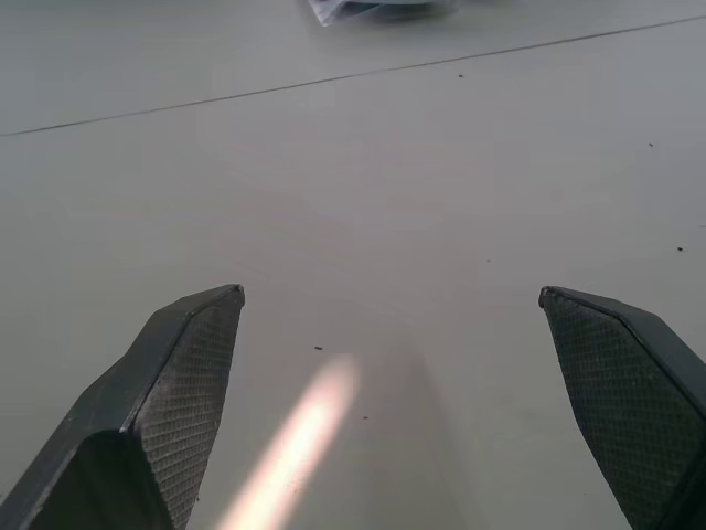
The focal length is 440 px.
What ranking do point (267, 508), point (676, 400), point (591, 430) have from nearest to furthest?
point (676, 400)
point (591, 430)
point (267, 508)

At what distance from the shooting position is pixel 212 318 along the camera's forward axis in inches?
3.22

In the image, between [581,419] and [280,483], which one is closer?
[581,419]

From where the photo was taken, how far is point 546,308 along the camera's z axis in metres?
0.102

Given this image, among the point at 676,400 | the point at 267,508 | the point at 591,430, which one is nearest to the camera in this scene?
the point at 676,400

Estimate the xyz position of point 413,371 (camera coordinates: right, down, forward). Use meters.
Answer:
(0.020, 0.034, 0.143)

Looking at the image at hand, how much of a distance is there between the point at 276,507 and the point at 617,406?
9.0 cm

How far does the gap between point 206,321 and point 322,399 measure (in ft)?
0.229

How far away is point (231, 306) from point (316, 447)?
59 millimetres

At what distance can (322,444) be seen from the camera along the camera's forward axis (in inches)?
5.12

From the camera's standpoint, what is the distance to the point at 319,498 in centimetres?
12.0

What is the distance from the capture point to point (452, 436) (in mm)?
126

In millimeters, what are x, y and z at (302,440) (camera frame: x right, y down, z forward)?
(-15, 52, 131)

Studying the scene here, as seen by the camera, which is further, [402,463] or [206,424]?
[402,463]

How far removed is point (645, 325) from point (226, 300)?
78 mm

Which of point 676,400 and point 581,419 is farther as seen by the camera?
point 581,419

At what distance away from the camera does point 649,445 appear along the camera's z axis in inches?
2.56

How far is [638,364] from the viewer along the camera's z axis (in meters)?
0.068

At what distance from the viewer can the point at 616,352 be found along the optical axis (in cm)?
7.4

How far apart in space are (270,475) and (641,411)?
97 mm

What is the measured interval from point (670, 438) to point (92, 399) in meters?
0.081

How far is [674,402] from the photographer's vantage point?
0.198 ft

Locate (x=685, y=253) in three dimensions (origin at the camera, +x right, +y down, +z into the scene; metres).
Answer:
(0.136, -0.006, 0.177)
